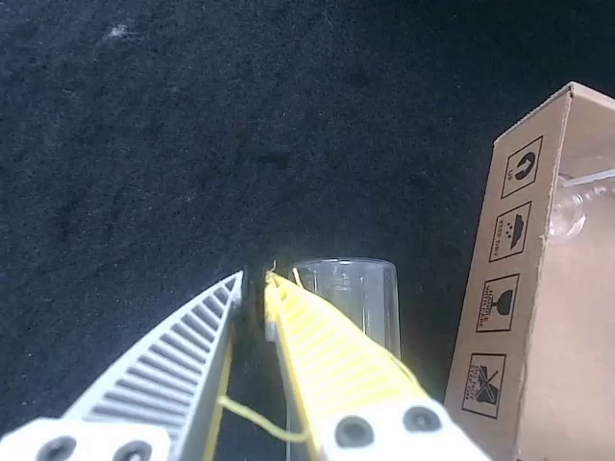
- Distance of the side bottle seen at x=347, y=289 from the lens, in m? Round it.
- 0.16m
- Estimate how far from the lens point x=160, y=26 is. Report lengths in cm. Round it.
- 23cm
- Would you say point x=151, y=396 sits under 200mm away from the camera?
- yes
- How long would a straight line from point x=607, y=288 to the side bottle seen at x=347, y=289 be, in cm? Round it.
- 16cm
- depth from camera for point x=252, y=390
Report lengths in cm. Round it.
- 18cm
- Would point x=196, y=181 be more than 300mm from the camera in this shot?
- no
